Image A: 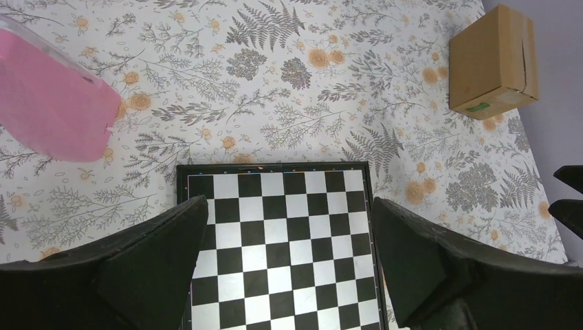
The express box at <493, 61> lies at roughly 55.7 centimetres from the camera.
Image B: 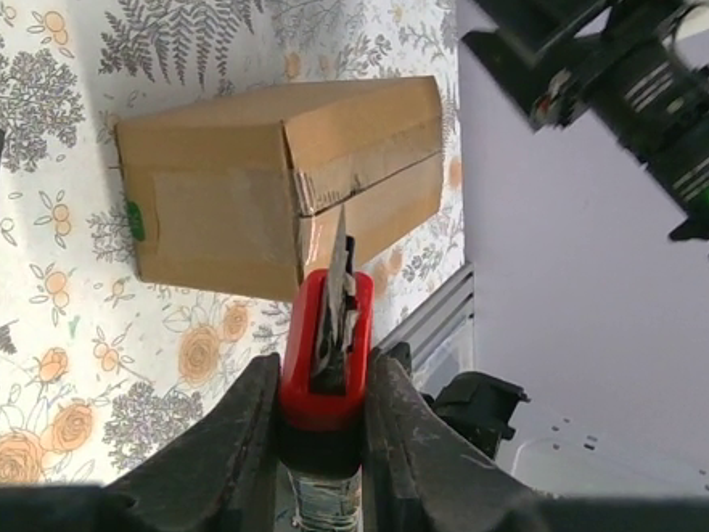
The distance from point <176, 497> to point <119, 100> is 35.5 centimetres.
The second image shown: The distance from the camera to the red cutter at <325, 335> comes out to 12.3 centimetres.
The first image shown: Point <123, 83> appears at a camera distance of 43.9 centimetres.
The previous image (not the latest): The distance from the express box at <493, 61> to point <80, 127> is 69.3 centimetres.
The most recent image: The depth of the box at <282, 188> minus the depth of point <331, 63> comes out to -24.2 centimetres.
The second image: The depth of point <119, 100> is 38.7 centimetres.
